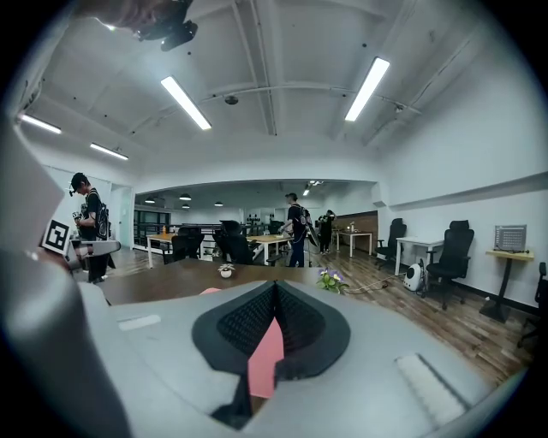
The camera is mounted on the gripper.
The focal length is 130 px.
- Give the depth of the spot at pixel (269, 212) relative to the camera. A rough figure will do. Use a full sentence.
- In camera coordinates, the spot at pixel (269, 212) has a depth of 484 centimeters.
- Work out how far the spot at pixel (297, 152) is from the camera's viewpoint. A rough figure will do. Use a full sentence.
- The spot at pixel (297, 152) appears at a camera distance of 284 centimeters.
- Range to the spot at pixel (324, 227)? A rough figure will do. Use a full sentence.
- The distance between the camera and the spot at pixel (324, 227) comes out to 414 centimeters.
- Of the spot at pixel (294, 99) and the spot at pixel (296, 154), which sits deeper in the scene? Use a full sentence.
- In terms of distance to the camera, between the spot at pixel (294, 99) and the spot at pixel (296, 154) the larger belongs to the spot at pixel (296, 154).
